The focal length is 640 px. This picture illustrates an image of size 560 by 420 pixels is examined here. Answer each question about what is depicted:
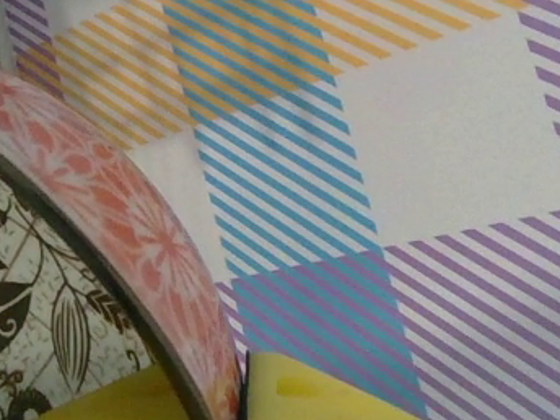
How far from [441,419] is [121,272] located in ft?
0.926

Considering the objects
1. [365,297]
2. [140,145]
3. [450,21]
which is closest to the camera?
[450,21]

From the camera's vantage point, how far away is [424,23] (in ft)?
0.980

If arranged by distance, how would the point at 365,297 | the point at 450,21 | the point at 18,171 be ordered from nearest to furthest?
the point at 18,171, the point at 450,21, the point at 365,297

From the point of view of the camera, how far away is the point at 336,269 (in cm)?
33.0

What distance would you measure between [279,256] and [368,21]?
128 mm

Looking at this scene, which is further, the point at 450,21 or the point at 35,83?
the point at 35,83

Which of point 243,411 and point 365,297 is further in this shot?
point 365,297

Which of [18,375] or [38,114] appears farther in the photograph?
[18,375]

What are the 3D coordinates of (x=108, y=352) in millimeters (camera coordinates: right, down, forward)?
(-33, 27, 124)

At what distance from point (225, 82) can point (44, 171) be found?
11.39 inches

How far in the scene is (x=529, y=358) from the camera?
296 millimetres

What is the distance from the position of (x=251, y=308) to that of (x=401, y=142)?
0.394 ft

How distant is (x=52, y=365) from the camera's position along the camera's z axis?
0.129 metres

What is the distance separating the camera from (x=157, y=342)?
6.5 centimetres

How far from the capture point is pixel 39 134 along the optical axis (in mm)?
68

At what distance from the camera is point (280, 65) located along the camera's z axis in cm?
33.1

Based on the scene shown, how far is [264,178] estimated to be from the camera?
34.1 centimetres

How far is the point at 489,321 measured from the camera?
30.2 cm

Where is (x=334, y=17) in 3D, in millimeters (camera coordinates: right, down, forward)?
(27, -96, 316)

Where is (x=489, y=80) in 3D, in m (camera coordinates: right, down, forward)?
(0.092, -0.058, 0.290)

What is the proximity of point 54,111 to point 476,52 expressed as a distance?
251mm

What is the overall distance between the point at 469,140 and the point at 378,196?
5.0 centimetres
